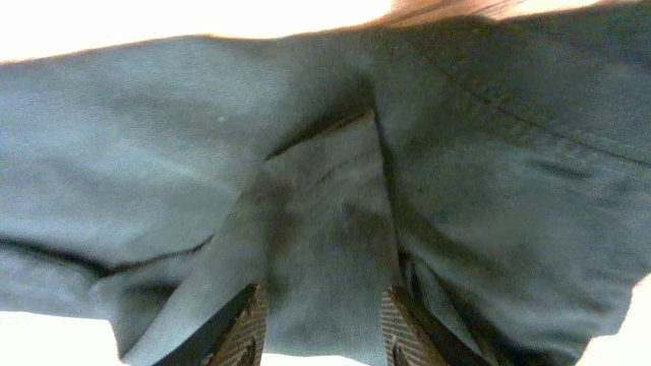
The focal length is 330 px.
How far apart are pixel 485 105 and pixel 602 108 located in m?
0.034

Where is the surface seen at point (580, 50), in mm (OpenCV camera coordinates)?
(79, -40, 100)

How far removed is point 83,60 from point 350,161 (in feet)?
0.373

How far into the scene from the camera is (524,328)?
12.4 centimetres

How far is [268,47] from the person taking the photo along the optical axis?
0.118m

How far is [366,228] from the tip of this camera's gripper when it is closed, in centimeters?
3.8

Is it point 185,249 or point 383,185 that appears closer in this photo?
point 383,185

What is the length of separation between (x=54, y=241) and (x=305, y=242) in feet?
0.475

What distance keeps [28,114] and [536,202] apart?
0.210 m

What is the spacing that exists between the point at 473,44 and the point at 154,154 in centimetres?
12.8

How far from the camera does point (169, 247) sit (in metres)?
0.162

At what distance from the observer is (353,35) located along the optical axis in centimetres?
11.0

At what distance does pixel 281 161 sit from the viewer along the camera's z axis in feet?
0.412

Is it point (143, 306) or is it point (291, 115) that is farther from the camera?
point (143, 306)

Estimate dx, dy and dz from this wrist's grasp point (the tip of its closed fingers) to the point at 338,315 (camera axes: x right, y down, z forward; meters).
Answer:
(0.006, 0.018, 0.035)

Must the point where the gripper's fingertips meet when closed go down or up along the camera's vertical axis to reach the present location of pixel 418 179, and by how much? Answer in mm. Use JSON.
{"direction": "up", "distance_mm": 36}

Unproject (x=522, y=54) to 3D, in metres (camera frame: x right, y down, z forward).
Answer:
(0.064, -0.041, 0.104)

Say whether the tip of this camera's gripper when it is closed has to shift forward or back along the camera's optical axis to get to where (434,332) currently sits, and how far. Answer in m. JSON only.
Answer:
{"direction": "back", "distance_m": 0.031}

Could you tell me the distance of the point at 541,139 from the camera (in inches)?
4.34

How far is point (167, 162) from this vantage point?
0.455 ft

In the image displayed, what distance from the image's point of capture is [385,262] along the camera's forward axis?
124mm

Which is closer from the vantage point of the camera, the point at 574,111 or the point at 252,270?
the point at 574,111

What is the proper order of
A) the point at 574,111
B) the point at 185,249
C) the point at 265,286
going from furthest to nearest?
the point at 185,249
the point at 265,286
the point at 574,111

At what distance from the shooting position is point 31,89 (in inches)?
5.45

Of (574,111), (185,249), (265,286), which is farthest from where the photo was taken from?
(185,249)

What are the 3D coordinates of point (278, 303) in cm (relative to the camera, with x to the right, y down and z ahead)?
(-1.8, 4.9, 13.2)

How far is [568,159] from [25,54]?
0.214 meters
